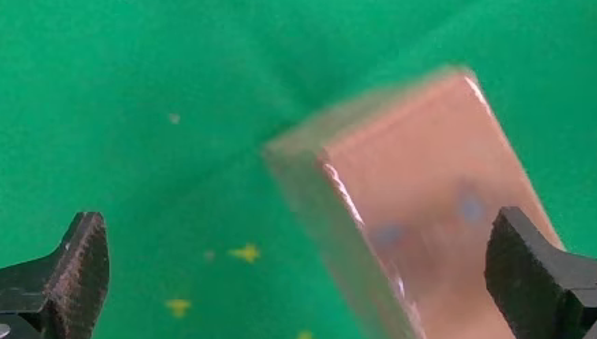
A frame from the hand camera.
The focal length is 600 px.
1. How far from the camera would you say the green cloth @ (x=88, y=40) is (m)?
0.372 m from the camera.
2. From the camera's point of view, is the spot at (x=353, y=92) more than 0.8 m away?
Nope
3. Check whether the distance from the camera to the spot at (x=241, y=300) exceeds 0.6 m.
Nope
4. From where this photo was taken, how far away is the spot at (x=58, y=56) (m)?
It's roughly 0.369 m from the lens.
